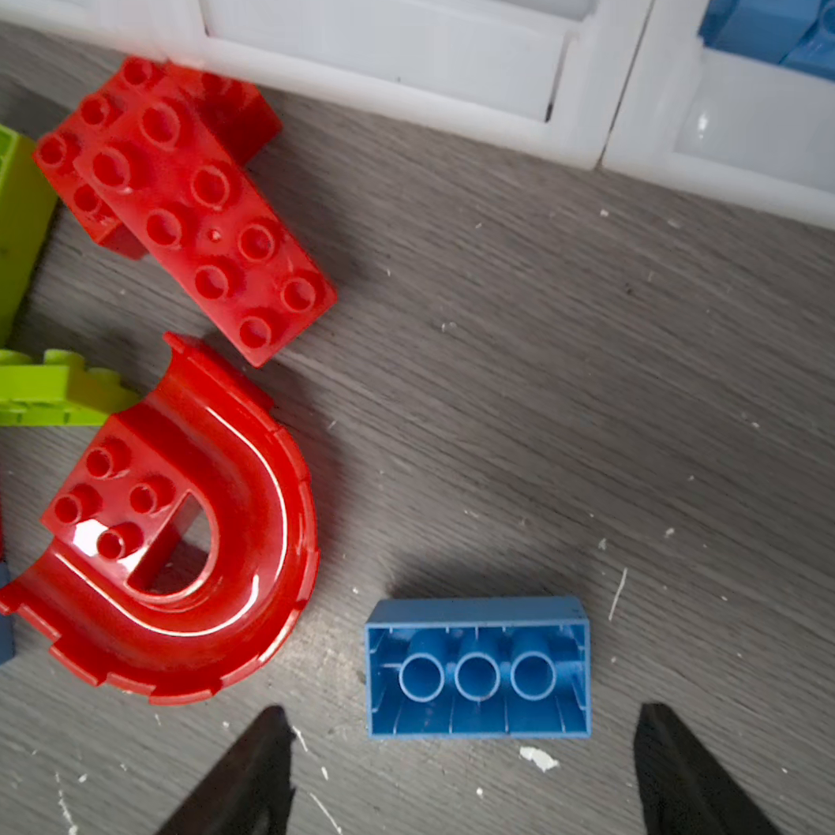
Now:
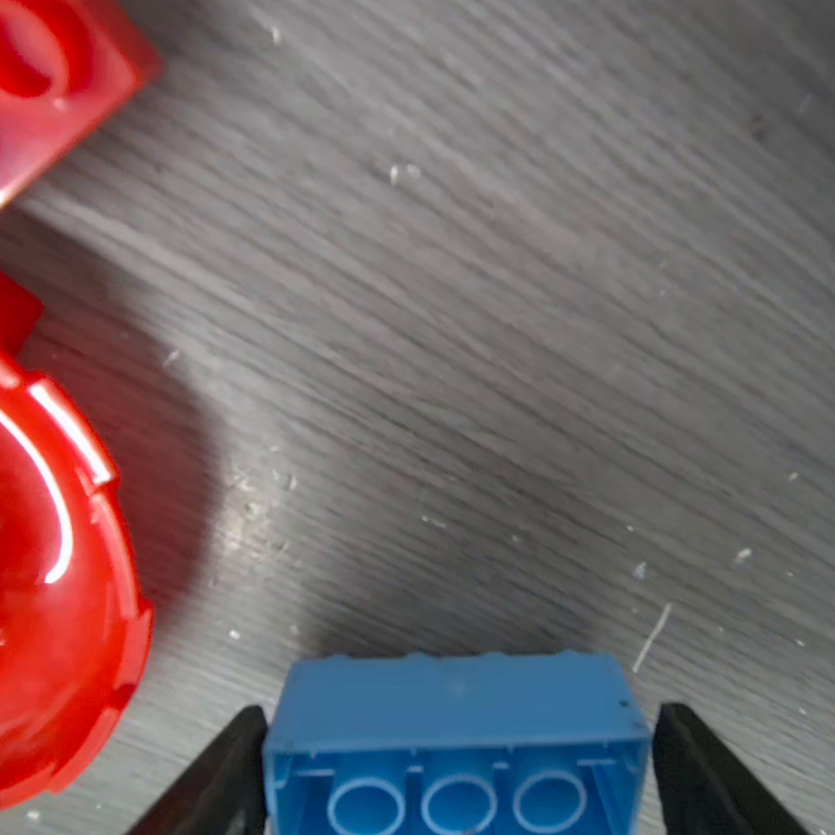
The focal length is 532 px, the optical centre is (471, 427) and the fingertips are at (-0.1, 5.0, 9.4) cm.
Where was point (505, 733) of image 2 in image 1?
[502, 619]
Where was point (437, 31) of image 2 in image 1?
[461, 263]
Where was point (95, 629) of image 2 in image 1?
[290, 560]
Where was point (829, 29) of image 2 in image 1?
[655, 241]
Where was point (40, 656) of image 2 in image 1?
[261, 579]
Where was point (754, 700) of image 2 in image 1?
[701, 645]
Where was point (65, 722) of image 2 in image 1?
[269, 621]
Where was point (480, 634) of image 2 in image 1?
[503, 590]
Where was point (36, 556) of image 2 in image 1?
[265, 523]
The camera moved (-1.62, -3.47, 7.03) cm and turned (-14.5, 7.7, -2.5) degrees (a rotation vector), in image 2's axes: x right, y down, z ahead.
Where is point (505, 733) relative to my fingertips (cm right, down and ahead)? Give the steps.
Same point in image 1: (502, 619)
Lens distortion: small
Corrected for the turn = (502, 619) rotated by (14.5, -7.7, 2.5) degrees = (425, 476)
Shift in y = 476 - 733 = -257 px
Pixels from centre = 476 - 427 = 49 px
Depth = (focal length * move down - pixels from centre * move ahead) / shift = (532 * (-3.47) - 49 * 7.03) / (-257) = (-1846.04 - 344.47) / (-257) = -2190.51 / (-257) = 8.5 cm
Right of the camera: about 0.6 cm
Down from the camera: about 4.6 cm
From the fingertips = (right, down, depth) - fingertips = (0.6, 4.6, 8.5) - (-0.1, 5.0, 9.4) = (0.7, -0.4, -0.9) cm
Between the fingers? yes
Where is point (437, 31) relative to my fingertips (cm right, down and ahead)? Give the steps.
Same point in image 1: (461, 263)
Lens distortion: small
Corrected for the turn = (461, 263) rotated by (14.5, -7.7, 2.5) degrees = (394, 94)
Shift in y = 94 - 31 = 63 px
Pixels from centre = 94 - 427 = -333 px
Depth = (focal length * move down - pixels from centre * move ahead) / shift = (532 * (-3.47) - (-333) * 7.03) / 63 = (-1846.04 - (-2340.99)) / 63 = 494.95 / 63 = 7.9 cm
Right of the camera: about -0.5 cm
Down from the camera: about -5.6 cm
From the fingertips = (right, down, depth) - fingertips = (-0.5, -5.6, 7.9) - (-0.1, 5.0, 9.4) = (-0.4, -10.6, -1.5) cm
Between the fingers? no
